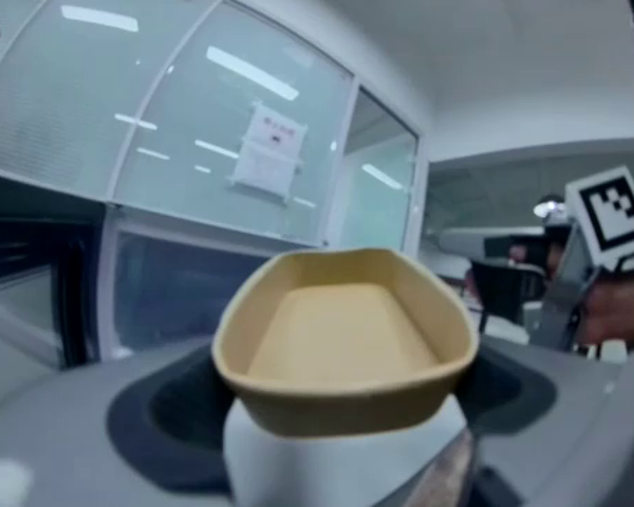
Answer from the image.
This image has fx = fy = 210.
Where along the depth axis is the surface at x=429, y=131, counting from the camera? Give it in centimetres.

The camera is 181.6 centimetres from the surface at x=429, y=131.

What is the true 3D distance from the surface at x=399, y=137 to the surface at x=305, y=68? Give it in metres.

About 1.076 metres, straight-line.

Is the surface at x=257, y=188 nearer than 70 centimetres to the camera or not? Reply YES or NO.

NO

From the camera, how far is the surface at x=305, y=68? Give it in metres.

1.081 metres, roughly.

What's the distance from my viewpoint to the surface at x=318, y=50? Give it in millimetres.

It's about 1089 millimetres away.

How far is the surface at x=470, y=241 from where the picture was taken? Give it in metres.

Depth: 0.167 metres.

